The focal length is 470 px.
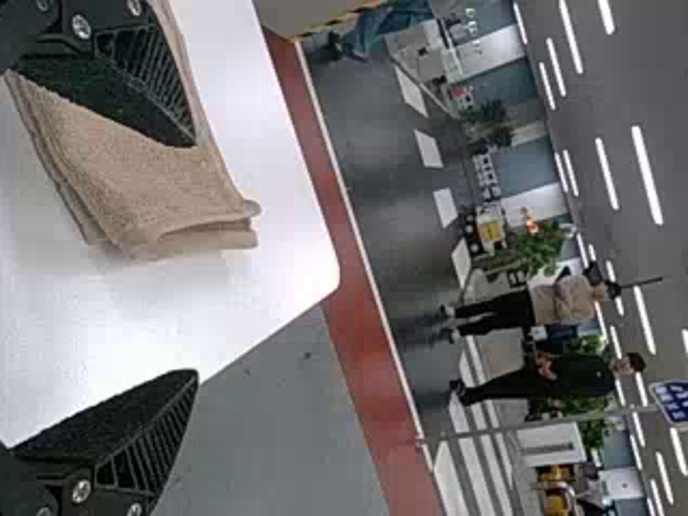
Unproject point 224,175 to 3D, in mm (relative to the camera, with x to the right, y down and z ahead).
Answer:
(-104, -73, 417)

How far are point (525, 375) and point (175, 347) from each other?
488.2 cm

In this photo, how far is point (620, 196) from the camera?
7373 mm

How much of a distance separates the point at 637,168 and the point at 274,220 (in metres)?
6.95

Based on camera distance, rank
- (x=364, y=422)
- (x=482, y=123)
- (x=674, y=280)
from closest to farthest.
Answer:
(x=364, y=422), (x=674, y=280), (x=482, y=123)

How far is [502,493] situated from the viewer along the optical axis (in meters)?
5.42

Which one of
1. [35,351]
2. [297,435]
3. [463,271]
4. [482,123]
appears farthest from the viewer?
[482,123]

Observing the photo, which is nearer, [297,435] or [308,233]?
[308,233]

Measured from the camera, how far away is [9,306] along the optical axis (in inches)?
10.61

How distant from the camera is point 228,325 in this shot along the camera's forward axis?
421 millimetres

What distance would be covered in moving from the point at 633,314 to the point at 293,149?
32.017ft

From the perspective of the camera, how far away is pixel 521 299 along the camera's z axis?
496.6 centimetres

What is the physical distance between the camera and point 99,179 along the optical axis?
12.07 inches

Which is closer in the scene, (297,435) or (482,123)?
(297,435)

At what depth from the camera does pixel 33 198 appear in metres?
0.30

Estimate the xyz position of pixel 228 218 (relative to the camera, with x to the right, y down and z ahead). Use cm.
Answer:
(-9.1, -3.2, 37.9)

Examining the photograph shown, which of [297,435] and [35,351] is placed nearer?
[35,351]

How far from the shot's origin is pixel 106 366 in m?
0.31

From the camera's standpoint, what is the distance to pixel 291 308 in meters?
0.52

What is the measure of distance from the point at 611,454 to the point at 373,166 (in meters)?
10.72

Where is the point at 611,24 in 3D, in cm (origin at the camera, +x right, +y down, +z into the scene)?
(319.4, -279.1, 529.0)

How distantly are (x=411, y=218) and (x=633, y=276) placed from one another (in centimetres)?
548.2

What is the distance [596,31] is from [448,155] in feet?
13.01
